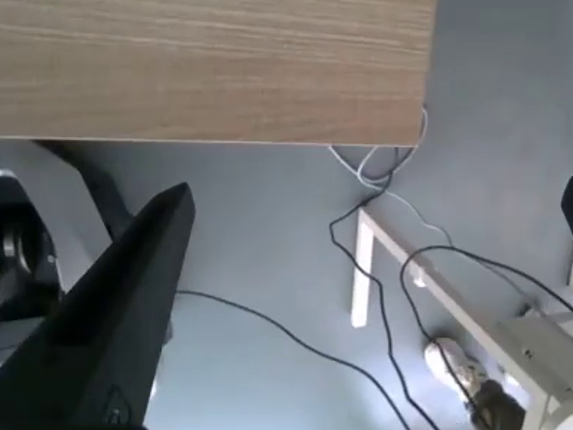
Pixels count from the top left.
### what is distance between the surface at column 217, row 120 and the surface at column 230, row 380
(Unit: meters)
Just about 1.122 m.

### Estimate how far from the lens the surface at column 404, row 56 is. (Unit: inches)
That's 13.6 in.

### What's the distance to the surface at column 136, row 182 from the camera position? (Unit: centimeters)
I'd say 110.1 cm.

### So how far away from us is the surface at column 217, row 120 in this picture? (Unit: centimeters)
Roughly 33.1 cm.

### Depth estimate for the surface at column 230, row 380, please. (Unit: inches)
51.9 in from the camera.

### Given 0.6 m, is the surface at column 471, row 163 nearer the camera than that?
no

